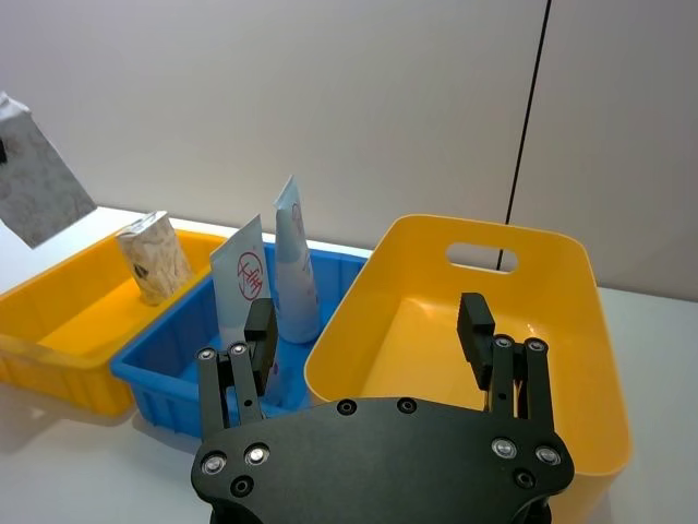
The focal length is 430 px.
Prompt: Which has the larger distance to the camera, point (x=21, y=114) or point (x=553, y=215)?
Response: Point (x=553, y=215)

Prompt: Which has the larger distance to the camera, point (x=230, y=309) or point (x=295, y=42)?
Response: Point (x=295, y=42)

Prompt: Which has the larger distance to the camera, point (x=146, y=67) or point (x=72, y=409)?
Response: Point (x=146, y=67)

Prompt: Tell me the distance between the camera and point (x=19, y=121).
Response: Approx. 30.2 cm

Prompt: I'd like to know the distance between point (x=230, y=309) and point (x=19, y=121).
Response: Approx. 20.1 cm

